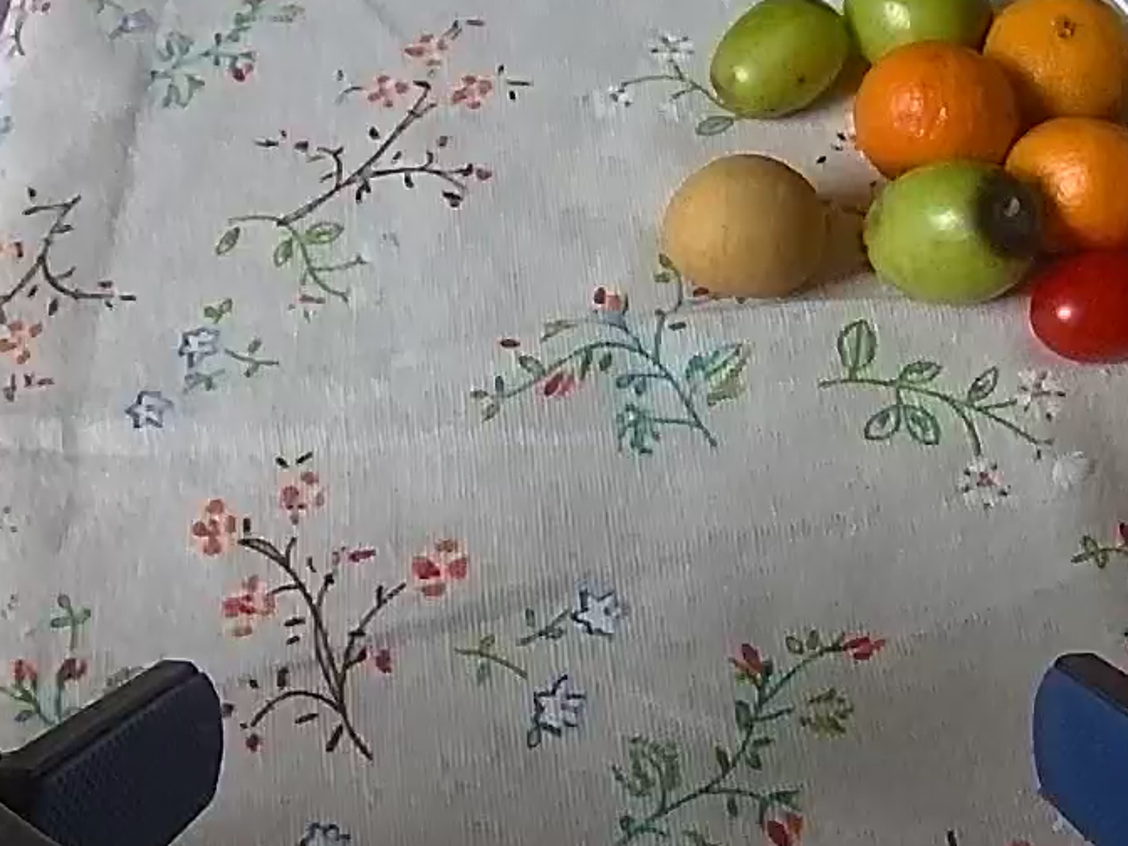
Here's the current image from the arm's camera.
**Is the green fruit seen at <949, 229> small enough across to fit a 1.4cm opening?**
no

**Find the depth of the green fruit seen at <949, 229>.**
roughly 21.9cm

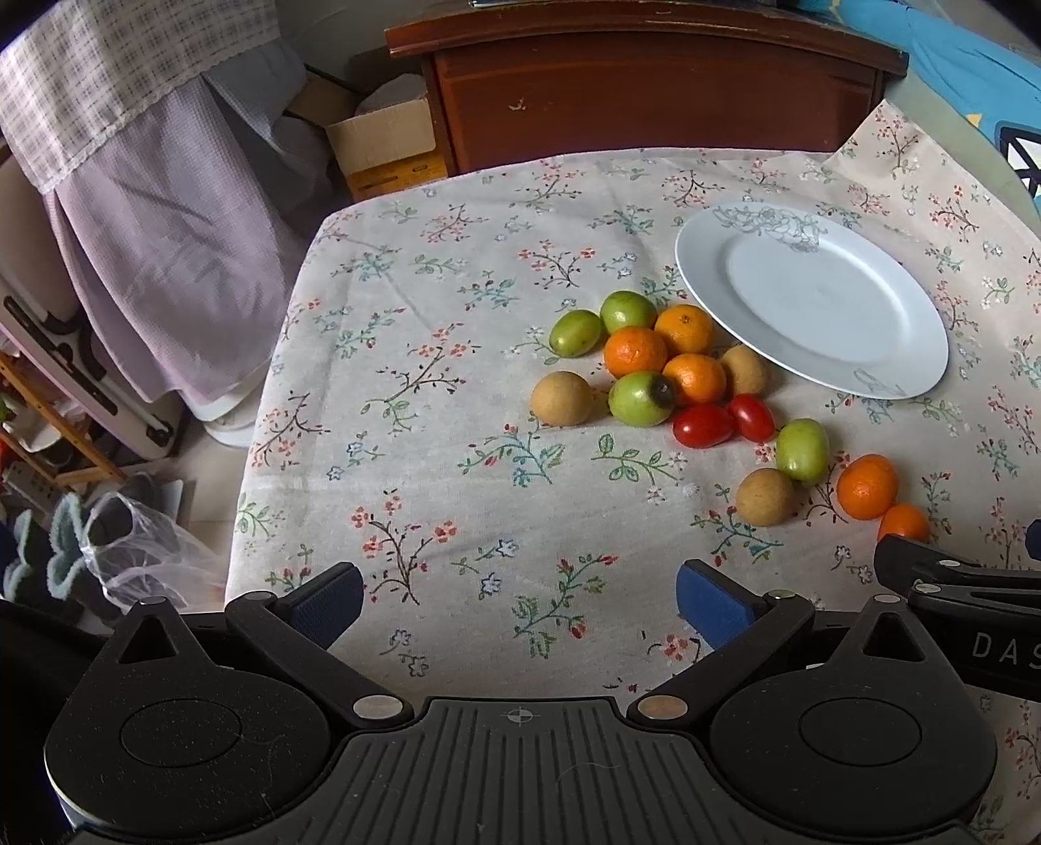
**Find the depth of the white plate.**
roughly 28.0cm

